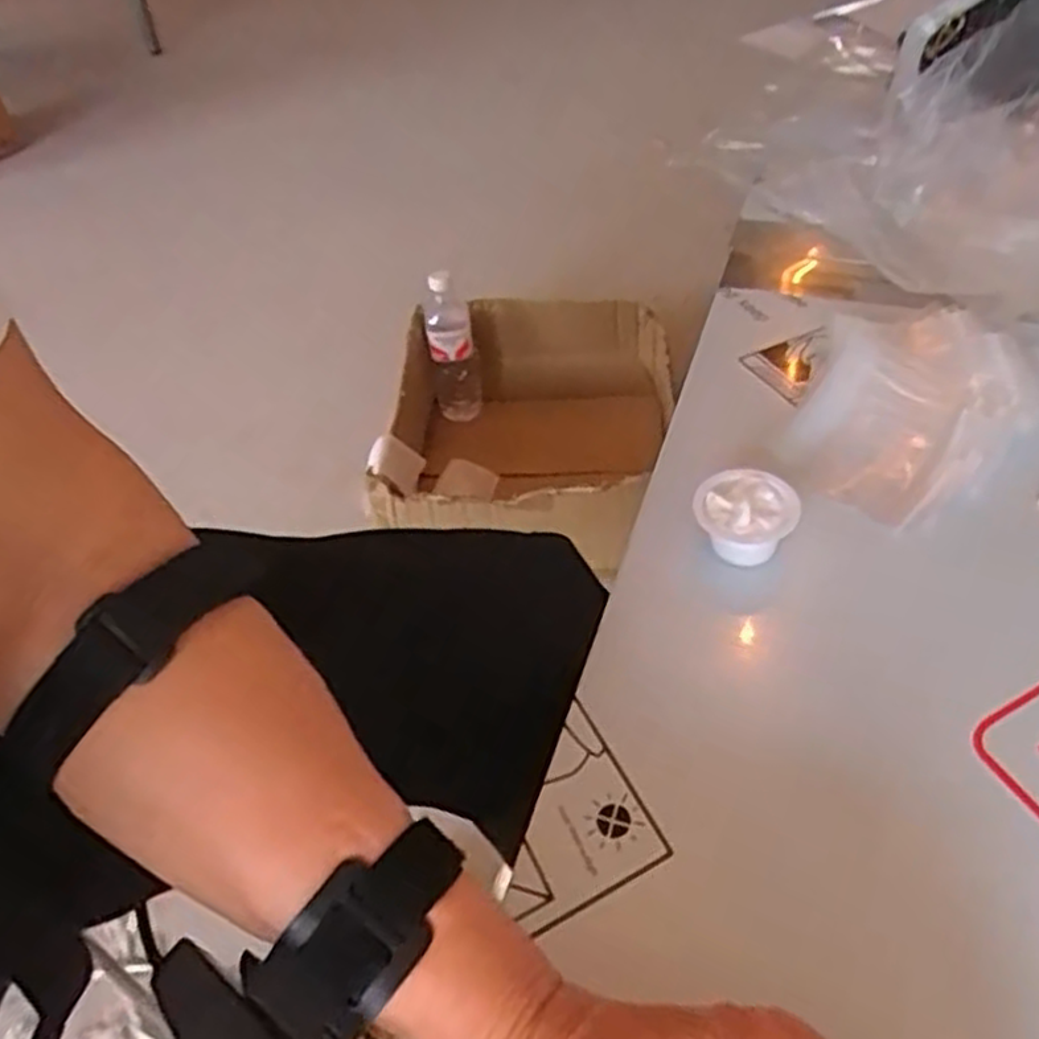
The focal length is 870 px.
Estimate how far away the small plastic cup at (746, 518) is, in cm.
46.7
